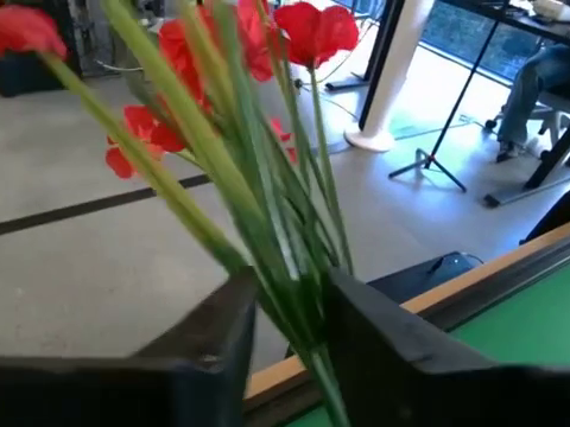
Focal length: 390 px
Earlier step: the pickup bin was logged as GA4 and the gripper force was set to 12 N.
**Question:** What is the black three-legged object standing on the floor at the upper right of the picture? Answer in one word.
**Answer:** Tripod

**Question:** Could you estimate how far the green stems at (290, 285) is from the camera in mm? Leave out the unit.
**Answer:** 104

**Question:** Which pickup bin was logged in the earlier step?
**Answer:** The pickup bin was logged as GA4.

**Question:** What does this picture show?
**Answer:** A gripper holds a bunch of red flowers with long green stems above the edge of a green-topped table in an indoor room.

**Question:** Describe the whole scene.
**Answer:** Dark gripper fingers at the bottom of the view are closed around the green stems of several red flowers. A green surface with a wooden edge is at the lower right, and beyond it is a pale floor with a white column and a black tripod stand. A seated person's leg is partly visible near the windows at the upper right.

